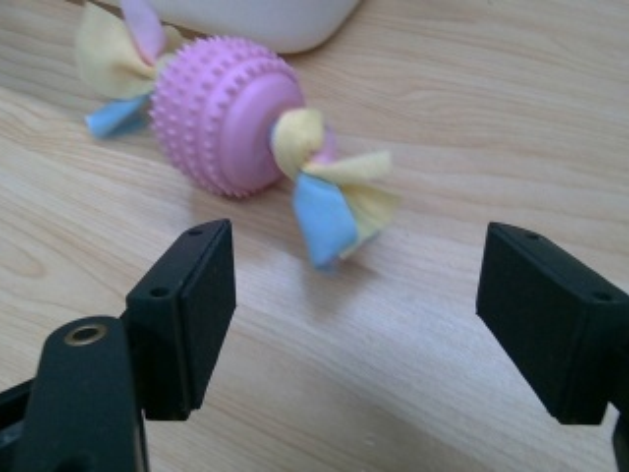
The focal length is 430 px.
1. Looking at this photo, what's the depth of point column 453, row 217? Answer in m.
about 0.174 meters
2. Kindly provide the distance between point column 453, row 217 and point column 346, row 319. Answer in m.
about 0.063 meters
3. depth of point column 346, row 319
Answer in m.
about 0.152 meters
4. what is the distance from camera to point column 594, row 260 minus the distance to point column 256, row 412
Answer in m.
about 0.026 meters
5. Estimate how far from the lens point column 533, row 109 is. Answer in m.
about 0.207 meters
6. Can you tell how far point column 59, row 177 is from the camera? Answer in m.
about 0.188 meters
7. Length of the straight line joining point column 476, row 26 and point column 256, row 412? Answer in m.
about 0.235 meters
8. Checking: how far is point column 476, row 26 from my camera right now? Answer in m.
about 0.243 meters
